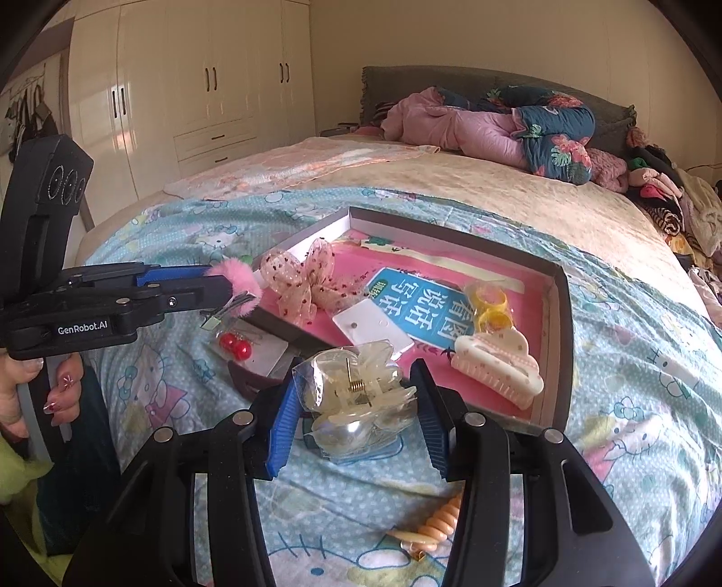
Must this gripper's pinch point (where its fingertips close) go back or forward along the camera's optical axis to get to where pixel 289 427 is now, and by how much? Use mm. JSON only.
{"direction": "back", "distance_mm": 42}

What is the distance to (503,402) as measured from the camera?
175 millimetres

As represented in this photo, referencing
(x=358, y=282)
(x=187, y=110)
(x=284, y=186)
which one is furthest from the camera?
(x=187, y=110)

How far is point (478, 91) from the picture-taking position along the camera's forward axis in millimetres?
1405

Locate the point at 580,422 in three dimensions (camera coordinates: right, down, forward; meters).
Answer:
(0.172, 0.098, 0.146)

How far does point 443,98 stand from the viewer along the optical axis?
146.2cm

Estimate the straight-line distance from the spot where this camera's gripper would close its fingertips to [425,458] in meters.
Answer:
0.081

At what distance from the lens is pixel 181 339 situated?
235 millimetres

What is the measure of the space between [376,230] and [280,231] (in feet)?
0.488

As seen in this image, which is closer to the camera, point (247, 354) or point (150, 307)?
point (150, 307)

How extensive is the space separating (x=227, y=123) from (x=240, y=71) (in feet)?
1.695

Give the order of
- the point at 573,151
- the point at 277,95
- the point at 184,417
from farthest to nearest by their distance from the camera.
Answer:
the point at 277,95 → the point at 573,151 → the point at 184,417

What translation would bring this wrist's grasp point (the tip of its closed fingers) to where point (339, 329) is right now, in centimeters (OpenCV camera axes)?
(-1.7, -0.9, 10.2)

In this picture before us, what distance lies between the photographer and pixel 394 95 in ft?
5.725

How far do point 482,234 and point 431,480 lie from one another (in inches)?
14.52

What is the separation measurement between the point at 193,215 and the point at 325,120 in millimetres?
2597

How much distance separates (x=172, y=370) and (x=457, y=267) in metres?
0.326

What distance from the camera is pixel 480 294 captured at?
25.1 centimetres

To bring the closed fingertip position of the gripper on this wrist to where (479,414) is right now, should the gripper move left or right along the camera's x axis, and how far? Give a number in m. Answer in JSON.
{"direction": "right", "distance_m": 0.037}

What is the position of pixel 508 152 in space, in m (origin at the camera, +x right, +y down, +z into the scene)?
(0.633, -0.605, 0.927)

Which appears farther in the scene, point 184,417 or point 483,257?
point 483,257

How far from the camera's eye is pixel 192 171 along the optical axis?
1764 millimetres

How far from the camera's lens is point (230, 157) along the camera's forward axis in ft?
6.547

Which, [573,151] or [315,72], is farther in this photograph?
[315,72]

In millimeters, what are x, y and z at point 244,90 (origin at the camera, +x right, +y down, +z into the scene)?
(-987, -1790, 1762)

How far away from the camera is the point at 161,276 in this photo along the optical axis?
0.502ft

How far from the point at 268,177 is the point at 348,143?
2.431 ft
